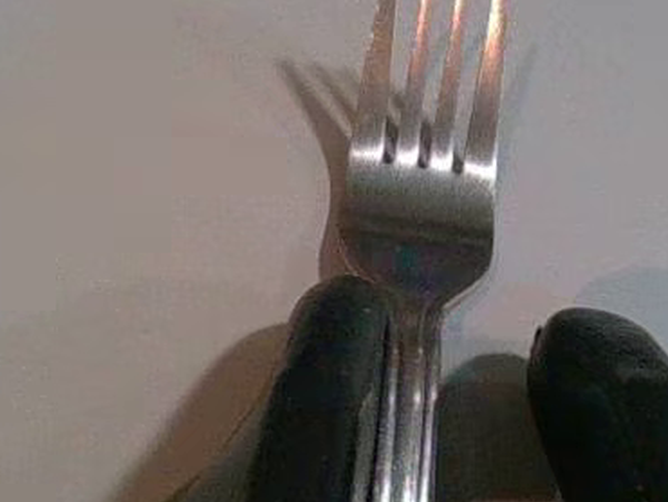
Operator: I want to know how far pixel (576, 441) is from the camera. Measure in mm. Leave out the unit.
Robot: 76
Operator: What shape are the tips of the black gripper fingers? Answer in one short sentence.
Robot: The tips of the black fingers are rounded.
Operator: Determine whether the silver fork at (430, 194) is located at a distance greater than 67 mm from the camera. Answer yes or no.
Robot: yes
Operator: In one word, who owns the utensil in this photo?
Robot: Unknown
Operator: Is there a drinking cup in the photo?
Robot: No, there isn't.
